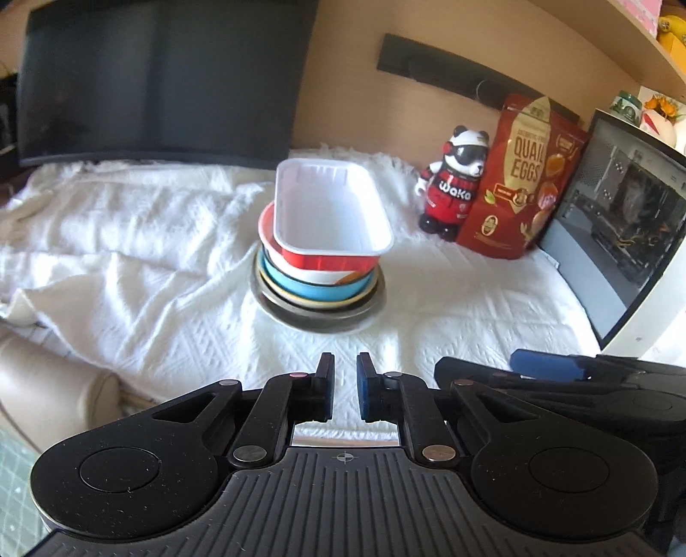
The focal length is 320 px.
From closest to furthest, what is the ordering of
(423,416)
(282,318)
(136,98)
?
(423,416) < (282,318) < (136,98)

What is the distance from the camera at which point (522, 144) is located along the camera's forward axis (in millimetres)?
497

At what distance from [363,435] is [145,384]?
0.803 feet

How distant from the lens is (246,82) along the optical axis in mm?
461

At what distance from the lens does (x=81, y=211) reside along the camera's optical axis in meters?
0.43

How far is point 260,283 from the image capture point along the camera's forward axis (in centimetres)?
37.2

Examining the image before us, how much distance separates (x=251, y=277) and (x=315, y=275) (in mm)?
141

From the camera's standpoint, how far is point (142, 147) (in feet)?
1.66

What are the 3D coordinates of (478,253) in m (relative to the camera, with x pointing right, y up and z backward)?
(0.292, 0.063, -0.654)

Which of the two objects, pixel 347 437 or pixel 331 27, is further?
pixel 331 27

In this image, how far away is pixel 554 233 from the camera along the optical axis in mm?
651

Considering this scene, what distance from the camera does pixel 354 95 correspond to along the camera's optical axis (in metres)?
0.59

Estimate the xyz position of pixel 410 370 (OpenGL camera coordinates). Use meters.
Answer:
(0.086, -0.111, -0.392)

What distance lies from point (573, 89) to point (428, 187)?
1.543 ft

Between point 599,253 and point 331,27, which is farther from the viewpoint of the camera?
point 599,253

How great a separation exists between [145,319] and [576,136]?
85.7cm

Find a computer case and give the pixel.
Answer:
(622, 223)

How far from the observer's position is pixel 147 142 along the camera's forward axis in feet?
1.65
